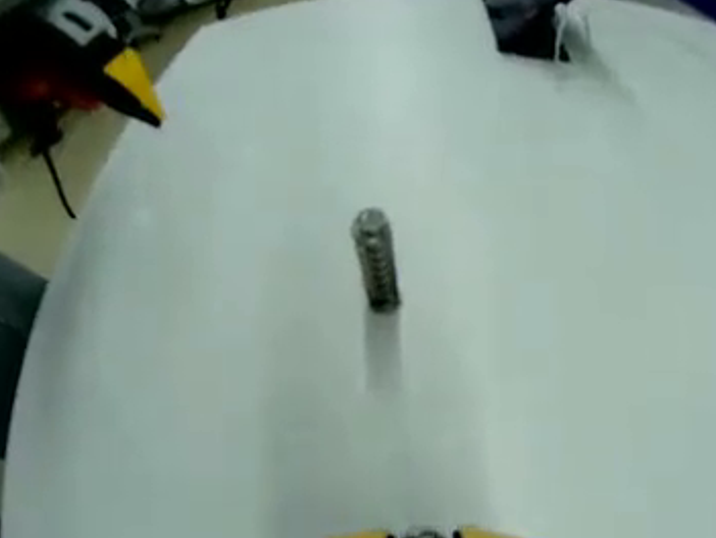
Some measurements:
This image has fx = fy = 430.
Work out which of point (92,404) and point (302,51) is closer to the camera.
Point (92,404)
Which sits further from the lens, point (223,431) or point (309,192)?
Point (309,192)
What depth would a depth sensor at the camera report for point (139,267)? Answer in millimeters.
253 mm
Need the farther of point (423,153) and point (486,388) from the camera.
Point (423,153)
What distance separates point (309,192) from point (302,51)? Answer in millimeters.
241 mm
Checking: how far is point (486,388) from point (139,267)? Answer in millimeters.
220 mm
